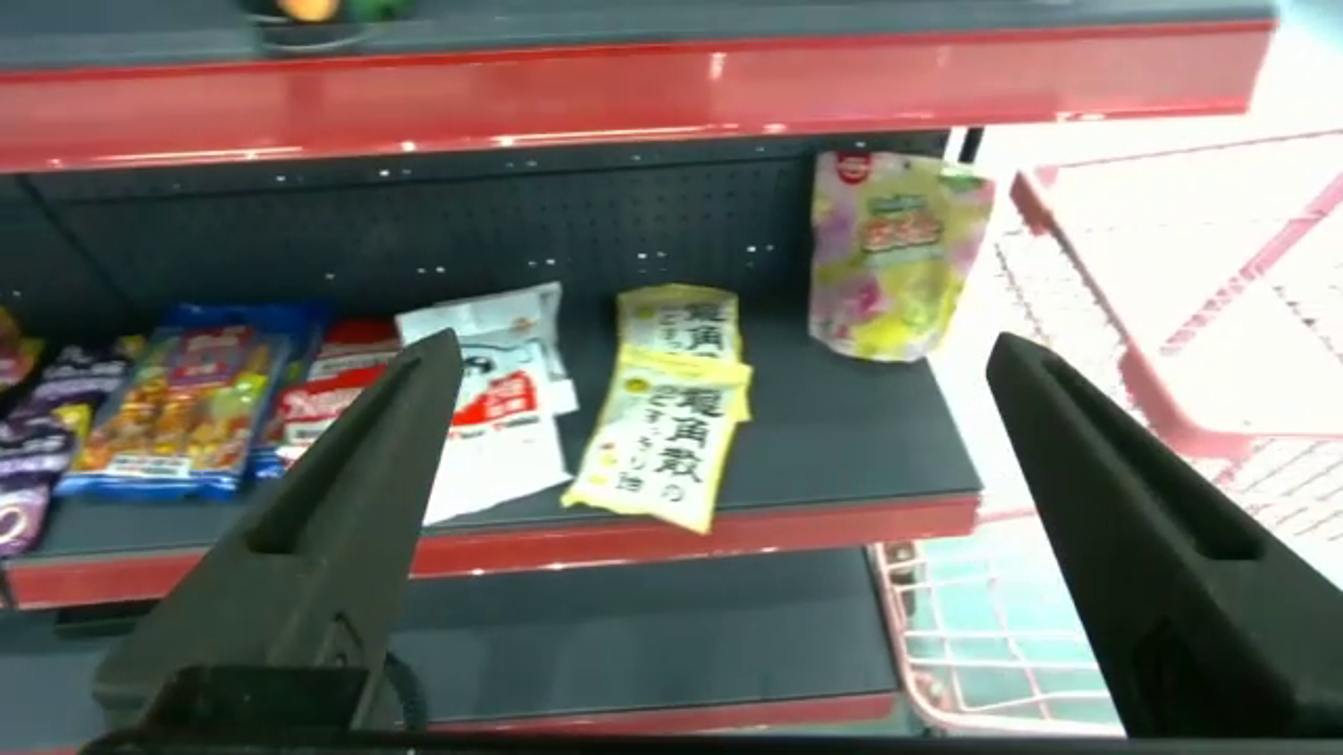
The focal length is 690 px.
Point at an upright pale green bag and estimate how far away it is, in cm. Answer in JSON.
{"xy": [892, 248], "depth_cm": 67.0}
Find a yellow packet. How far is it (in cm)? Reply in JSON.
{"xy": [668, 410], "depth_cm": 66.3}
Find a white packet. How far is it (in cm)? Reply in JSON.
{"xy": [494, 399], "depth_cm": 65.2}
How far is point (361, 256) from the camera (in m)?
0.734
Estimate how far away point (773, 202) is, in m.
0.717
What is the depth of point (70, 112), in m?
0.296
